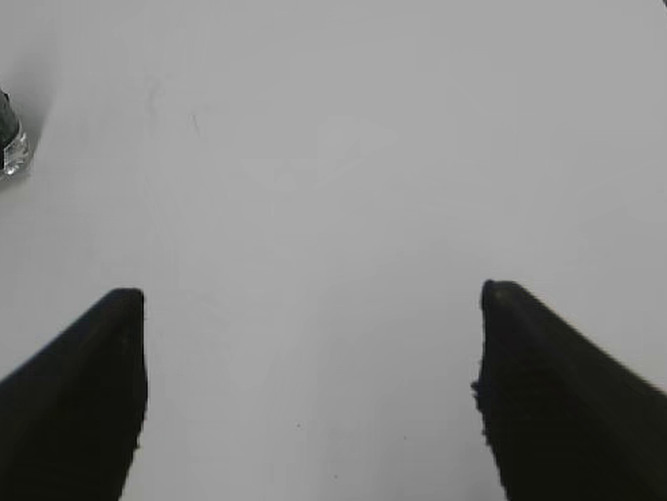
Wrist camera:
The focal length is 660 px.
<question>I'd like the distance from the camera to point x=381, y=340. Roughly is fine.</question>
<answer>Roughly 0.39 m from the viewpoint.</answer>
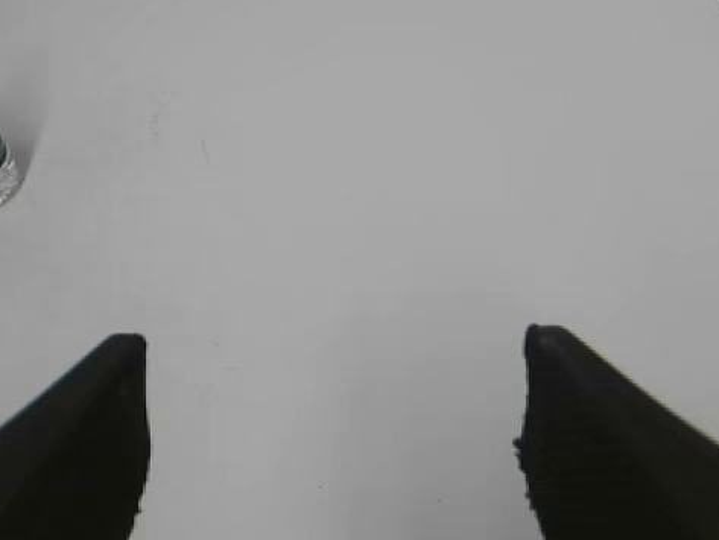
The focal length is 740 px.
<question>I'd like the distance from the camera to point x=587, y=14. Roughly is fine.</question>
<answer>Roughly 0.58 m from the viewpoint.</answer>
